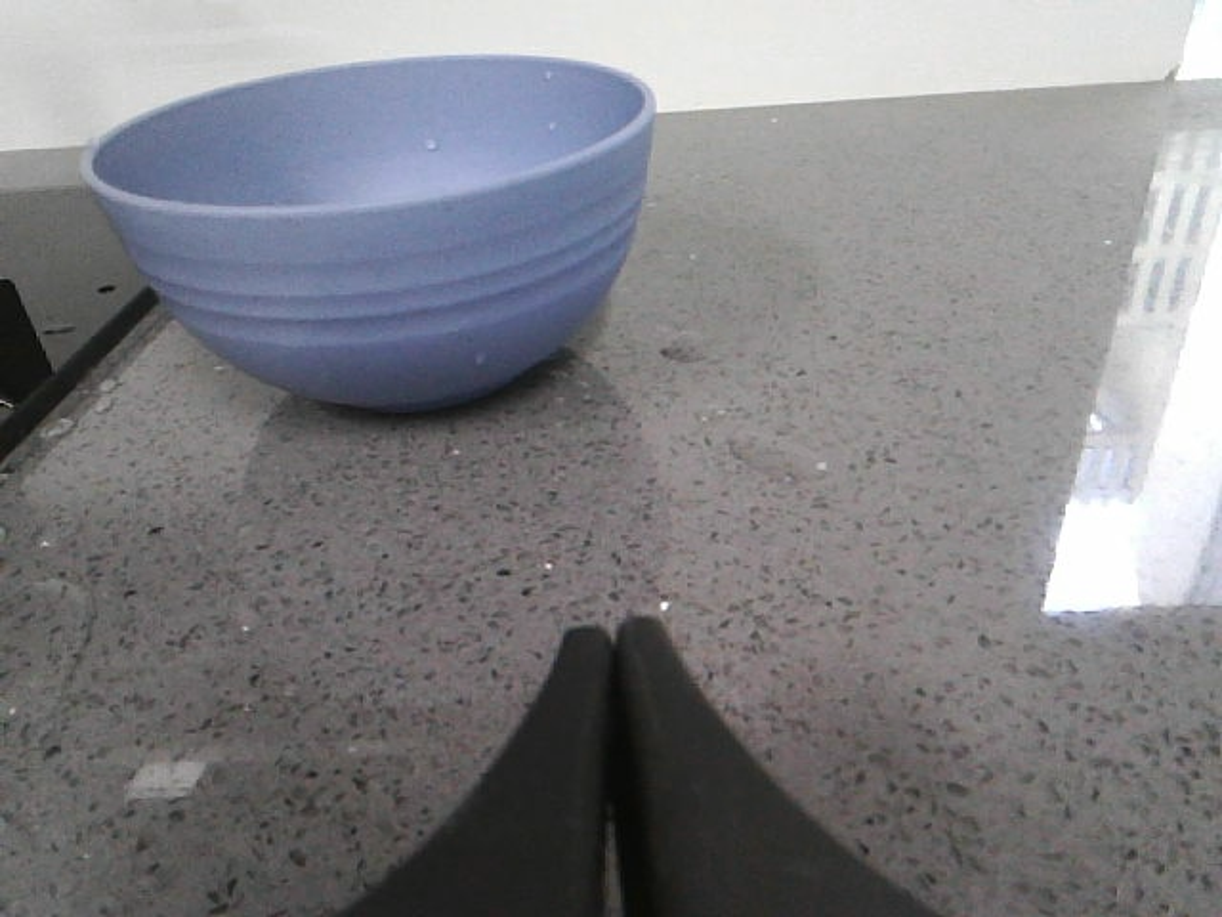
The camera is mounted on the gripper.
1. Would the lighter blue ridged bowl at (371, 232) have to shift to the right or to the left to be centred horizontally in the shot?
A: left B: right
B
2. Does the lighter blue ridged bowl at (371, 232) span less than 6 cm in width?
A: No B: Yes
A
